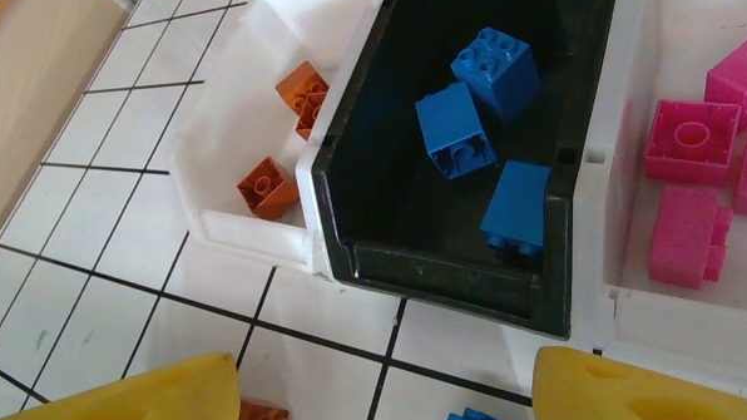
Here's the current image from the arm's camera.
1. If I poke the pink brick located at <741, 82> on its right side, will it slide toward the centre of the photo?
yes
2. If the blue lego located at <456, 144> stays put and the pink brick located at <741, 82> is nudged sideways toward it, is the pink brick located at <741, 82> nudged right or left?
left
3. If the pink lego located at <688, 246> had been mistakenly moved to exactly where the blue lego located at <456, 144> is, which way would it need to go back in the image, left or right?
right
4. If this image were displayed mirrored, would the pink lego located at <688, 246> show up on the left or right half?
left
